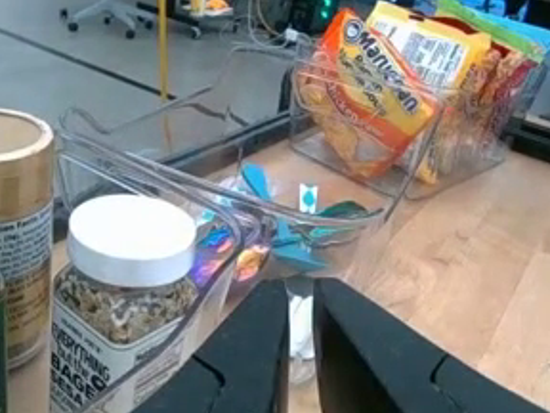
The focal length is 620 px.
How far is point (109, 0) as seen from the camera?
434.7cm

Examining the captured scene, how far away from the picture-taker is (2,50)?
11.071 feet

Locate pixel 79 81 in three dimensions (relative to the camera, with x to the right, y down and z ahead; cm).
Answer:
(-102.5, -65.4, 316.1)

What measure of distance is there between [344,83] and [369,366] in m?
0.477

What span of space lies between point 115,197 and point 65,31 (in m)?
4.099

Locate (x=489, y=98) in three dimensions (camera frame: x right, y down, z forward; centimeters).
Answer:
(20.0, -10.1, 58.7)

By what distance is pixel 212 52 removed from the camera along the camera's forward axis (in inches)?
159.84

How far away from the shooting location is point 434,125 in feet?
1.654

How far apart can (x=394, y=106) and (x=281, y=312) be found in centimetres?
44.2

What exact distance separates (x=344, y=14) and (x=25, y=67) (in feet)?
10.120

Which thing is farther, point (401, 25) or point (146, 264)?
point (401, 25)

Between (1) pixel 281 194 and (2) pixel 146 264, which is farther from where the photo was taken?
(1) pixel 281 194

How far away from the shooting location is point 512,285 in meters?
0.448

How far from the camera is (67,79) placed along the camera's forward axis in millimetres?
3160

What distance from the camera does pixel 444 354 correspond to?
0.250 ft

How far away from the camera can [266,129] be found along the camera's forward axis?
0.593 meters

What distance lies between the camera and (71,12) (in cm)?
426.5

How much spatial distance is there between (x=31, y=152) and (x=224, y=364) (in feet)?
0.645

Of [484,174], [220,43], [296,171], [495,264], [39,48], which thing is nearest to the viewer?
[495,264]

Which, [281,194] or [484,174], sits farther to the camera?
[484,174]

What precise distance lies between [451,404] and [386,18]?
1.829 feet

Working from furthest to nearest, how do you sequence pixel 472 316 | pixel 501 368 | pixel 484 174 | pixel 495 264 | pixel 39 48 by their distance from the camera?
pixel 39 48
pixel 484 174
pixel 495 264
pixel 472 316
pixel 501 368

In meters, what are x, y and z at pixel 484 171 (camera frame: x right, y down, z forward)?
(0.211, -0.036, 0.640)
